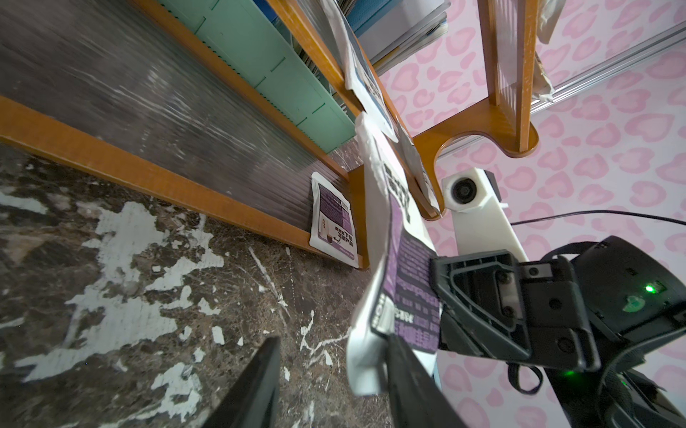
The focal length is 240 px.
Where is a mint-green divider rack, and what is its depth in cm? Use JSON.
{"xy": [229, 24], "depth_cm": 24.6}
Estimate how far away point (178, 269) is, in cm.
18.8
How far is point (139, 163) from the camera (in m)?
0.17
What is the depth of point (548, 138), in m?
0.68
